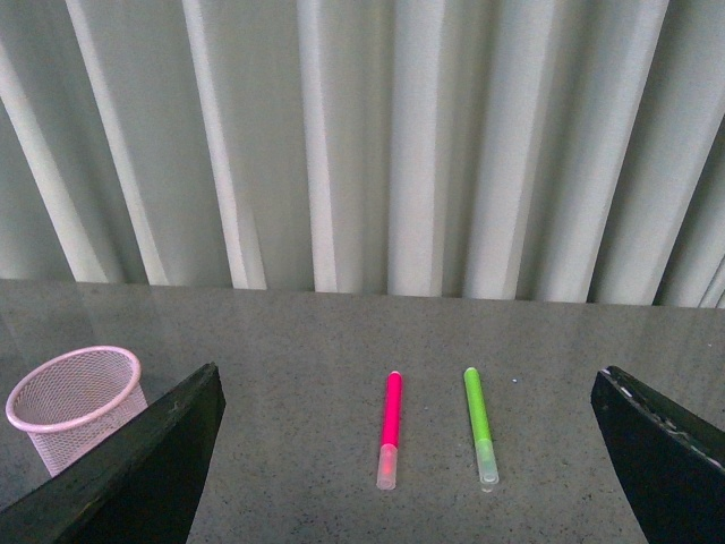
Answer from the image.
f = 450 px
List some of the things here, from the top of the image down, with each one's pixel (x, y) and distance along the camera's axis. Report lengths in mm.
1. pink mesh basket: [73, 401], 375 mm
2. green marker: [486, 464], 386 mm
3. pink marker: [386, 470], 381 mm

